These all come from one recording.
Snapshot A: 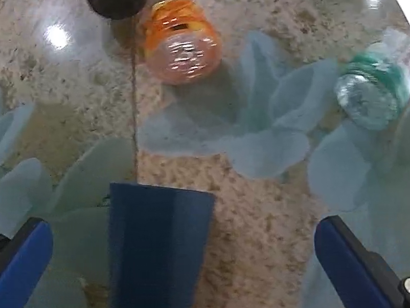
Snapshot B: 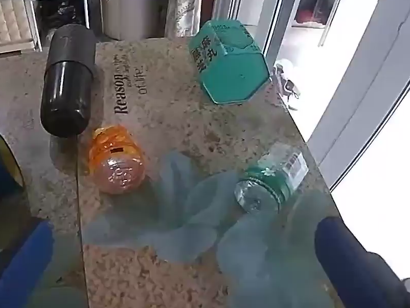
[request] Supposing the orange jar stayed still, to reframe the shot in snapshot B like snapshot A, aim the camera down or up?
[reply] down
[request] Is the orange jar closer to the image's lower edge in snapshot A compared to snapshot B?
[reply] no
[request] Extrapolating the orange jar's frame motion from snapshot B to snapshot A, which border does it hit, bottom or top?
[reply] top
